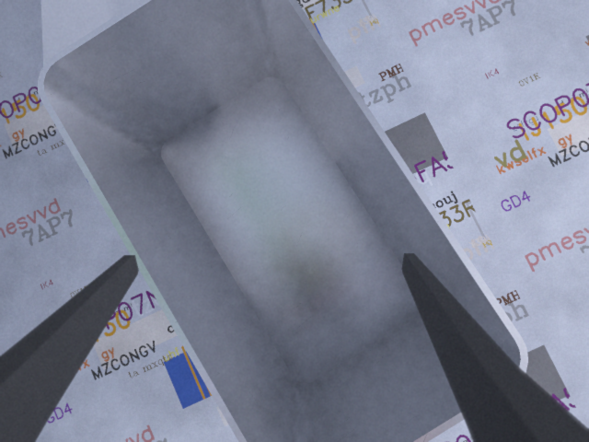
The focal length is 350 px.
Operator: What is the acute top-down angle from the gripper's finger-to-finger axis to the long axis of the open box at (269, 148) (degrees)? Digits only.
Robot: 58
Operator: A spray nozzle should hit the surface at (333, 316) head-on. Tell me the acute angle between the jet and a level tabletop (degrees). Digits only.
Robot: 90
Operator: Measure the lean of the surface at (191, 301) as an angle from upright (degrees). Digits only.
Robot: 0
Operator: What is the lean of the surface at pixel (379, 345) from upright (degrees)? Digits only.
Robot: 1
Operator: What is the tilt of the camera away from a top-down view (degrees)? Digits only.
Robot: 5
